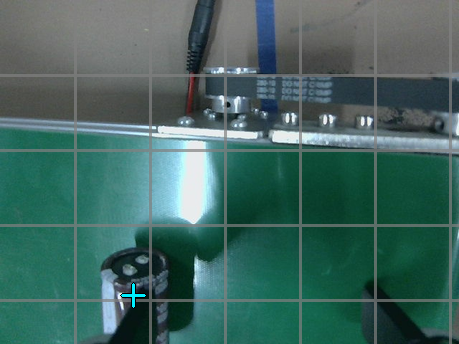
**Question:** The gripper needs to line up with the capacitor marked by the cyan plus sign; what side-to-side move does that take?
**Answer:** left: 0.053 m

